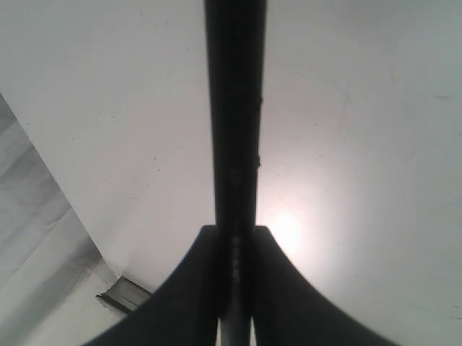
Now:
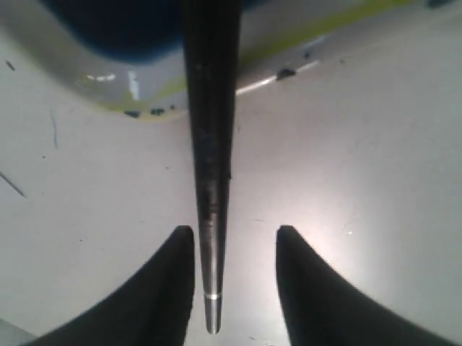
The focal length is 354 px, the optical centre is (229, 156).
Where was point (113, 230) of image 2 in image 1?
out of view
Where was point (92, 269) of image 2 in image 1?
[370, 154]
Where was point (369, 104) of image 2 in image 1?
out of view
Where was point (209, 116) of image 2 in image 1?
moved
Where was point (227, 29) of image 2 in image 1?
moved
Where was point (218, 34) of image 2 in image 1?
moved
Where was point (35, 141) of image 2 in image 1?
out of view
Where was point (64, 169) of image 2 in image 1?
out of view
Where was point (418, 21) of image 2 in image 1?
out of view
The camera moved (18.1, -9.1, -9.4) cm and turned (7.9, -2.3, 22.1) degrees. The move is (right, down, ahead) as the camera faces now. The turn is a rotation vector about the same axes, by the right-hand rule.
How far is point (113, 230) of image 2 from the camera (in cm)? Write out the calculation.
Match in image 1: out of view, so can't triangulate
Depth by eye ≈ 20.7 cm
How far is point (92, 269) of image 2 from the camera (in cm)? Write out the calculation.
Match in image 1: (370, 154)
Lens distortion: small
With the camera's turn undone = (370, 154) rotated by (-7.9, 2.3, -22.1) degrees = (384, 146)
Parallax in x = 384 - 92 = 292 px
Pixels from centre = 384 - 229 = 155 px
Depth = (focal length × move right - pixels from centre × move ahead) / parallax = (354 × 18.1 - 155 × (-9.4)) / 292 = (6407.4 - (-1457)) / 292 = 7864.4 / 292 = 26.9 cm
